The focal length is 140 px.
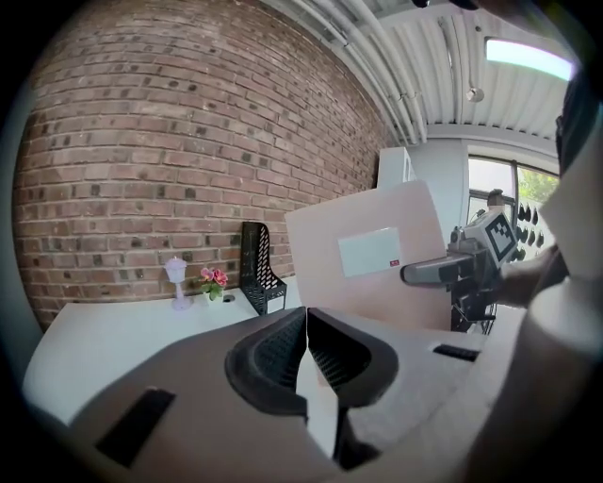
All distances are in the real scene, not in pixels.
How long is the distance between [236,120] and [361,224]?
63.2cm

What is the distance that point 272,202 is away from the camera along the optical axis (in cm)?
65.3

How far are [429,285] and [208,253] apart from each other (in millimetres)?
653

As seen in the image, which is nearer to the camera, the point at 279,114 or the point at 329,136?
the point at 279,114

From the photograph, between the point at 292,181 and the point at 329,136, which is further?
the point at 329,136

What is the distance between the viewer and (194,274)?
1.569 ft

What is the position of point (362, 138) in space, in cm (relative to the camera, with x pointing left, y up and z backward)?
(-52.8, 90.9, -105.3)

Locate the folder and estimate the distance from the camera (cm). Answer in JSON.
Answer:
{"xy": [367, 256], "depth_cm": 19.4}

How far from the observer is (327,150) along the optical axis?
81.2 cm

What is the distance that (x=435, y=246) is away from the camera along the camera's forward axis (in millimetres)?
160

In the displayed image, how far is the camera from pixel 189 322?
0.35m

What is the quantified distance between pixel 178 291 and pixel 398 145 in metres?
3.03

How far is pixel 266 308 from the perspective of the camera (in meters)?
0.43

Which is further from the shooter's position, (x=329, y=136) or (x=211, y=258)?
(x=329, y=136)

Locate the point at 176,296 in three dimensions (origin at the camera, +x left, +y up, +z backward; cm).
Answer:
(45.5, -20.4, -39.4)

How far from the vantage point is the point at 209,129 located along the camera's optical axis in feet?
1.29

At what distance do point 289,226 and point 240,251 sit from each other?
1.463ft

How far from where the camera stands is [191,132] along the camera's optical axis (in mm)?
356
